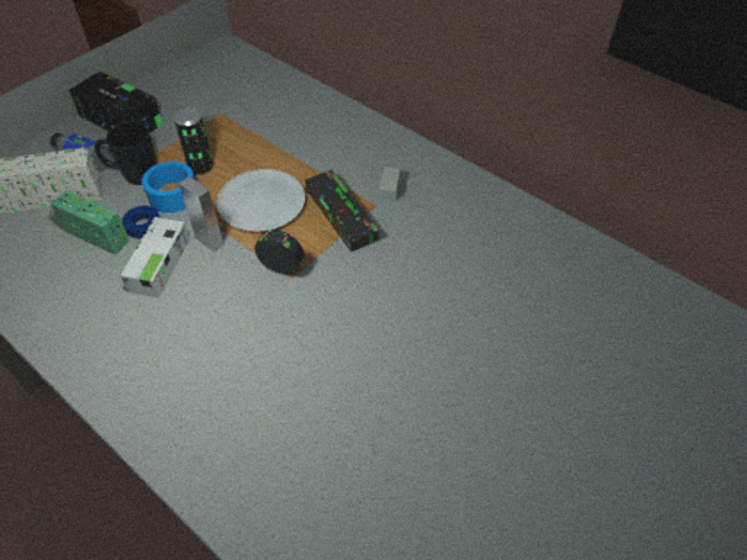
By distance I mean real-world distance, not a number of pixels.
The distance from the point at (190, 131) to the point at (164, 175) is 0.12 metres.
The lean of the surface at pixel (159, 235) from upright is 90 degrees.
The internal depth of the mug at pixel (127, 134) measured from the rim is 0.10 metres.
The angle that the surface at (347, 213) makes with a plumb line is 90 degrees.
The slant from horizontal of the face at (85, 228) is 89 degrees.
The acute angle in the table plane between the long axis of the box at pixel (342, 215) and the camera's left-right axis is 60 degrees.
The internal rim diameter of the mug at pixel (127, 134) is 0.08 metres.
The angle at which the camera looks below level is 52 degrees.
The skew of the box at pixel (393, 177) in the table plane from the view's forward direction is 8 degrees.
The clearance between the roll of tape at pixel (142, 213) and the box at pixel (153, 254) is 0.01 metres.
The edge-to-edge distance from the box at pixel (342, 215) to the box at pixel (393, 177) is 0.06 metres.
